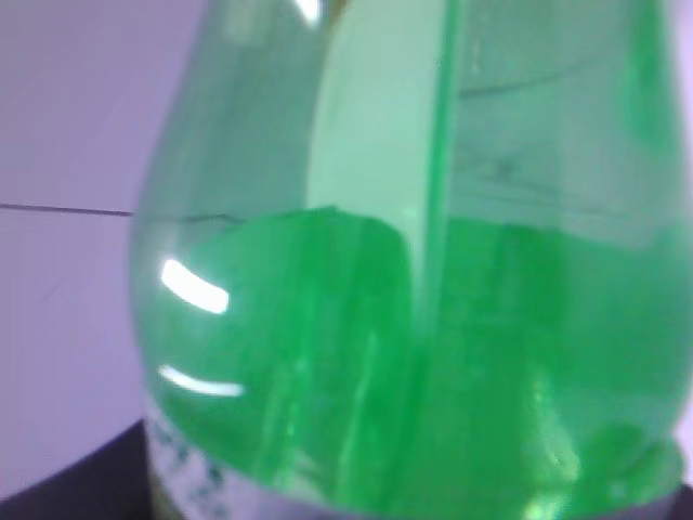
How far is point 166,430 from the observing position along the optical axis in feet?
0.270

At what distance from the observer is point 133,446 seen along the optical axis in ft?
0.258

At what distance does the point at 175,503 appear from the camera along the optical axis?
72mm

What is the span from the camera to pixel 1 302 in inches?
13.95

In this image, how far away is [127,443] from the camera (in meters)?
0.080

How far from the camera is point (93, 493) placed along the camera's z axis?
66 millimetres

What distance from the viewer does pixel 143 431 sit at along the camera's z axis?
8.3cm
